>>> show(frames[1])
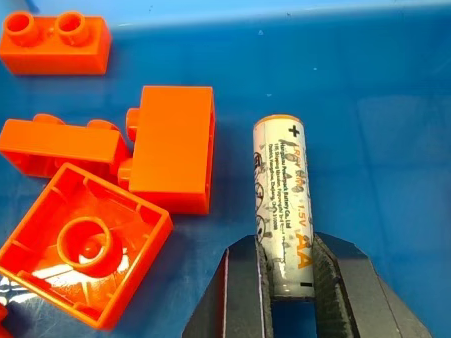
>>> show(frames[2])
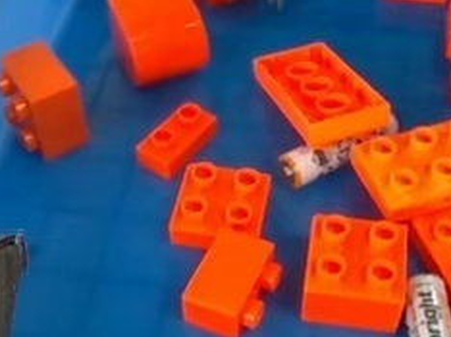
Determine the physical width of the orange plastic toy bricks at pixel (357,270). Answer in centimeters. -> around 2.9 cm
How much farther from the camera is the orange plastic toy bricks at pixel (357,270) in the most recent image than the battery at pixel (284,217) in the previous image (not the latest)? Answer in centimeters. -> 12.8 cm
